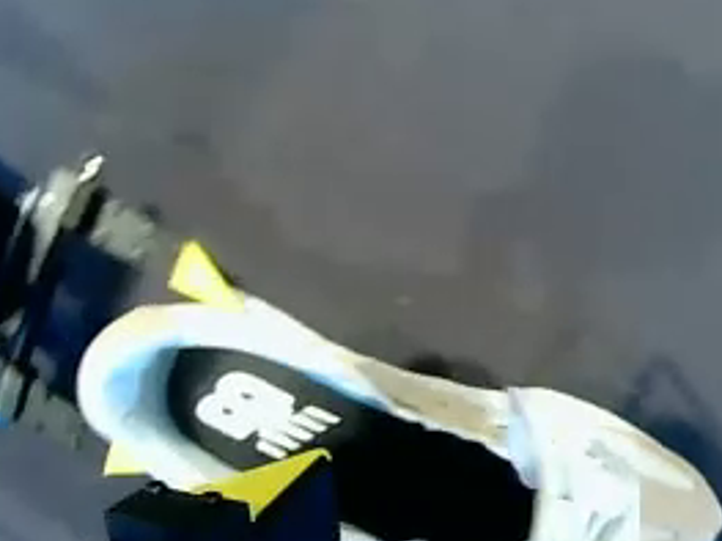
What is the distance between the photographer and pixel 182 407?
0.834ft

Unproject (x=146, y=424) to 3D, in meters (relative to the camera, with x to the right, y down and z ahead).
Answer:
(-0.091, 0.061, 0.222)

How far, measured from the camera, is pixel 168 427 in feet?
0.803

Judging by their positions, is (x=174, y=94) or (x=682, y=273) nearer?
(x=682, y=273)

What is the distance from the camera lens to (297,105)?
32.7 centimetres

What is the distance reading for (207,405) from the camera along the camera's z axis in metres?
0.254

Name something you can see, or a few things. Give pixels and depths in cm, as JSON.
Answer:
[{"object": "shoe", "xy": [426, 484], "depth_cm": 25.6}]

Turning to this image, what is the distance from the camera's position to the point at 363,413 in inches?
10.01

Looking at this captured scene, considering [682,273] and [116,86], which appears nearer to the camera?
[682,273]

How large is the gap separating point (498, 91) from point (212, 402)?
0.755 feet

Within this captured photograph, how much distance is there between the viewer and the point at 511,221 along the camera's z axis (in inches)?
12.06

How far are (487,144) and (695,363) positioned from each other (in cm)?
17.5

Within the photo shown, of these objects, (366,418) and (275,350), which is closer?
(275,350)

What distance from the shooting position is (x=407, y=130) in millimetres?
320

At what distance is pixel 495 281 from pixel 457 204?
47 millimetres

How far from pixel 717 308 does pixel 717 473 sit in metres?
0.099

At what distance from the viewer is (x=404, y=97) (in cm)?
32.4

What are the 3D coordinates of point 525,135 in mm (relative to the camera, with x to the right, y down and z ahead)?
(92, -78, 315)
